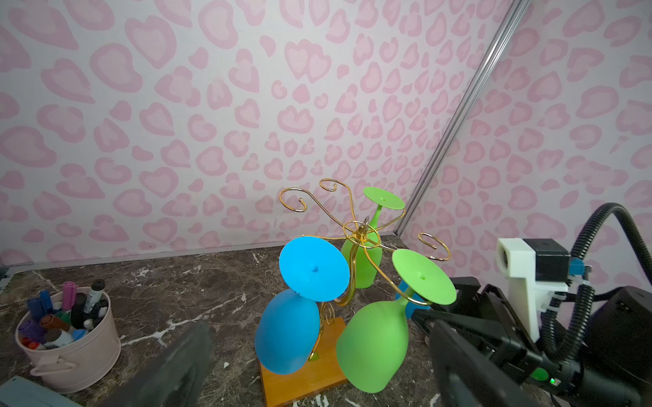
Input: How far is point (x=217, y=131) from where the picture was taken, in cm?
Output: roughly 52.7cm
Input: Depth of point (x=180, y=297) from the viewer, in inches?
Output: roughly 20.3in
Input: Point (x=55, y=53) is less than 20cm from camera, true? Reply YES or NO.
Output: NO
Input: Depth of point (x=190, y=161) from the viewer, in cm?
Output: roughly 53.4cm
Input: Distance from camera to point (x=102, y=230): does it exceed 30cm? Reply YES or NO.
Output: YES
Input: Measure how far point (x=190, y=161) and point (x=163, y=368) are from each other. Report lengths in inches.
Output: roughly 21.5in
